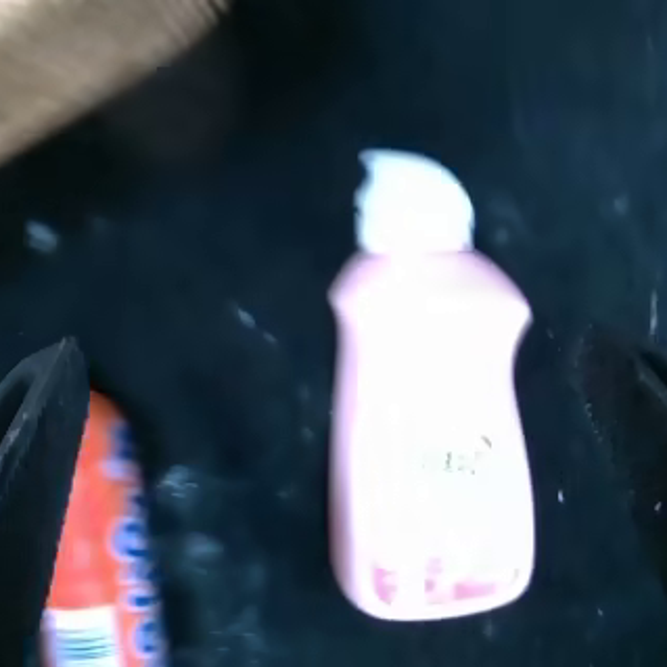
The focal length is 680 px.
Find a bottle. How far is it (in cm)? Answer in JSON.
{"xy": [431, 479], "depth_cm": 17.1}
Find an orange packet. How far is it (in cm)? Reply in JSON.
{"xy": [103, 630], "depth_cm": 16.3}
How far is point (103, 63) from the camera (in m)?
0.16
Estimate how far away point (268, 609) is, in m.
0.20
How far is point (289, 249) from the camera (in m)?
0.18
